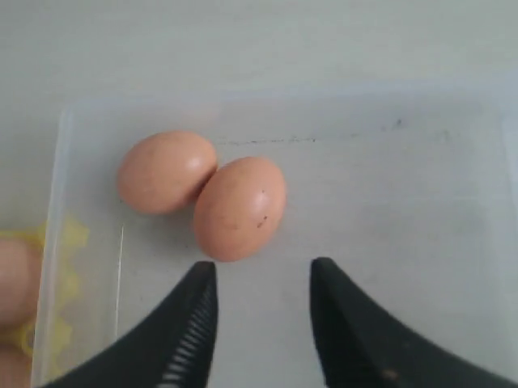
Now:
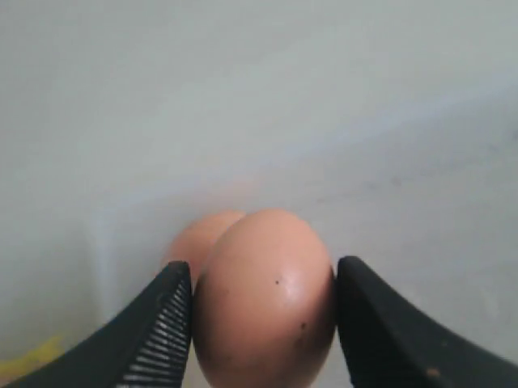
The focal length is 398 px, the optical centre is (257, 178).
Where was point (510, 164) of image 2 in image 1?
[386, 146]
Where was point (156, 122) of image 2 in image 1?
[121, 48]
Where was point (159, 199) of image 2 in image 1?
[112, 116]
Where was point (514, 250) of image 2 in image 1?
[374, 204]
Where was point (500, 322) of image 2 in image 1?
[354, 250]
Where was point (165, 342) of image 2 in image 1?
on the gripper
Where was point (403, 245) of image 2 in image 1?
[303, 189]
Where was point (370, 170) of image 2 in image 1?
[292, 130]
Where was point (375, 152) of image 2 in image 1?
[299, 117]
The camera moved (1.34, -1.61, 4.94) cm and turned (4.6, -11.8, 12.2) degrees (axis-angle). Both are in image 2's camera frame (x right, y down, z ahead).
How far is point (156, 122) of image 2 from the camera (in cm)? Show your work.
Match in image 1: (121, 48)
Lens distortion: small
Without the rotation = (121, 48) rotated by (-4.6, 11.8, -12.2) degrees = (190, 109)
Disparity in x = 190 - 156 = 34 px
Pixels from centre = 190 - 257 = -67 px
Depth = (focal length * move right - pixels from centre * move ahead) / disparity = (398 * 1.34 - (-67) * 4.94) / 34 = (533.32 - (-330.98)) / 34 = 864.3 / 34 = 25.4 cm
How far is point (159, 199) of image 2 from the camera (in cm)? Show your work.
Match in image 1: (112, 116)
Lens distortion: small
Without the rotation = (112, 116) rotated by (-4.6, 11.8, -12.2) degrees = (194, 172)
Disparity in x = 194 - 159 = 35 px
Pixels from centre = 194 - 257 = -63 px
Depth = (focal length * move right - pixels from centre * move ahead) / disparity = (398 * 1.34 - (-63) * 4.94) / 35 = (533.32 - (-311.22)) / 35 = 844.54 / 35 = 24.1 cm
